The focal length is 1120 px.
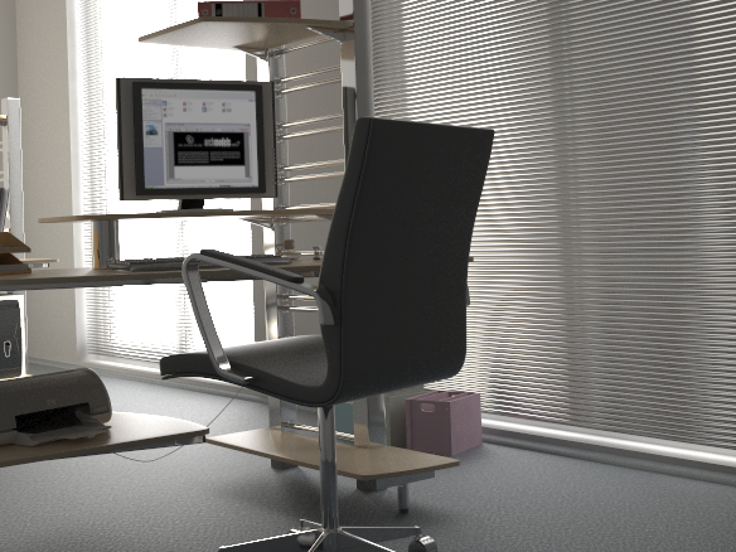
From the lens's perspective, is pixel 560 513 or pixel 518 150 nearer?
pixel 560 513

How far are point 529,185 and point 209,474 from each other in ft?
5.14

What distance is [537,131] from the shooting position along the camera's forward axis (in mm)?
4146

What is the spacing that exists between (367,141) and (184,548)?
1305mm

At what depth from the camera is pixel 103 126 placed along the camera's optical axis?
7.01 metres

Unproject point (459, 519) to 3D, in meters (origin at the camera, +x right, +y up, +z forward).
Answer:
(0.25, -0.68, 3.18)

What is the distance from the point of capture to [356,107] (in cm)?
349

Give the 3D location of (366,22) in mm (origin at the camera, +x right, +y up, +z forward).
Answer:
(-6, 805, 3511)

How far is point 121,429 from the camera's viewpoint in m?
3.15

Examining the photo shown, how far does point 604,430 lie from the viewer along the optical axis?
157 inches

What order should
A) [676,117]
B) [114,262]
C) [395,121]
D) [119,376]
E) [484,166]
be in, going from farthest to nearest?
[119,376], [676,117], [114,262], [484,166], [395,121]

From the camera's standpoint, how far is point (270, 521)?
3215 millimetres

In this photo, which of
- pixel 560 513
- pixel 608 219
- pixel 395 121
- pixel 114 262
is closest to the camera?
pixel 395 121

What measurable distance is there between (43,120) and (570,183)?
4.39m

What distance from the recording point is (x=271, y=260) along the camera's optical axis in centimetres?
300

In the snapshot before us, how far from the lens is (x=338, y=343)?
2.31 m

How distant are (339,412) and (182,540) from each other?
4.86 ft

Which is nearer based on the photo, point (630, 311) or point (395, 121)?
point (395, 121)

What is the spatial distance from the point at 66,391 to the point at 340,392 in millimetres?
1123

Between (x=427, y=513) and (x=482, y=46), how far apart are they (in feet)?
6.31

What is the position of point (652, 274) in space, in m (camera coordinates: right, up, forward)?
(0.95, 0.01, 3.81)

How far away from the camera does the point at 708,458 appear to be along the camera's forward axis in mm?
3678

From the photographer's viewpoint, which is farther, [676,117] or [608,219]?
[608,219]
